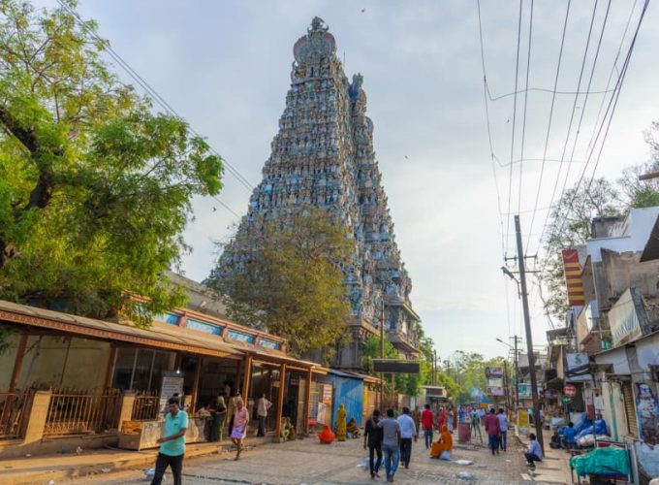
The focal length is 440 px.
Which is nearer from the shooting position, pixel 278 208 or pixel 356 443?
pixel 356 443

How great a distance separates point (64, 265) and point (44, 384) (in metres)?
3.37

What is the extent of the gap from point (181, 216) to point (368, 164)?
5782cm

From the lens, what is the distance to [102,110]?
38.9ft

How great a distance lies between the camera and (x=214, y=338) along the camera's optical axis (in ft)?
61.4

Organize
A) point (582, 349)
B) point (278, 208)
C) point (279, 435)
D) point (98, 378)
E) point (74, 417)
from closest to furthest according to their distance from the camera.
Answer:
1. point (74, 417)
2. point (98, 378)
3. point (279, 435)
4. point (582, 349)
5. point (278, 208)

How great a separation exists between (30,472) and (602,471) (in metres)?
10.9

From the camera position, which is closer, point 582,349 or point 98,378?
point 98,378

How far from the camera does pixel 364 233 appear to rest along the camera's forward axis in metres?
63.2

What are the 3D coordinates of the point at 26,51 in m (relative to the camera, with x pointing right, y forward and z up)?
(-7.30, 10.59, 4.59)

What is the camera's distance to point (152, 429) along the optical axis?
11.4 metres

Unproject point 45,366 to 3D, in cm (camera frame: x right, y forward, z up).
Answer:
(-846, 1307, -368)

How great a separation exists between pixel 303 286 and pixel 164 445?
19.7 meters

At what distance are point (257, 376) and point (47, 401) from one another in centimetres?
1350

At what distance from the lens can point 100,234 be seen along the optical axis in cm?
1075

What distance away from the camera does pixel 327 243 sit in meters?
29.3

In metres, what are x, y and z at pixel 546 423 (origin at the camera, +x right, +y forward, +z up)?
(17.70, 35.91, -14.77)

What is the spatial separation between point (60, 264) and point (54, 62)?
5147 mm

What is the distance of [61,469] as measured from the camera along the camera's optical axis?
808cm

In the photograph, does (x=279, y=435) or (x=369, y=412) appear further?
(x=369, y=412)

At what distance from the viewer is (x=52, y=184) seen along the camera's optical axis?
1005cm

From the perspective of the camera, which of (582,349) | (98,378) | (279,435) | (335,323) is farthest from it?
(335,323)

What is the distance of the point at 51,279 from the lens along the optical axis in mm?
11711
